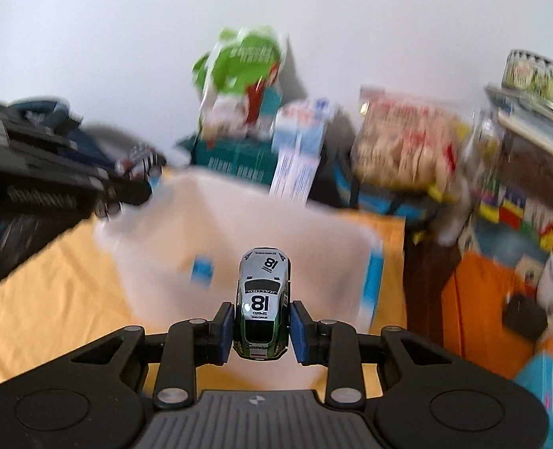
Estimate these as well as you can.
Between the point at (398, 370) and the car at (264, 303), the nearer to the camera turns out to be the point at (398, 370).
Seen from the camera, the point at (223, 232) lies at a depth of 339 mm.
The point at (231, 133) lies at roughly 556 mm from the camera.
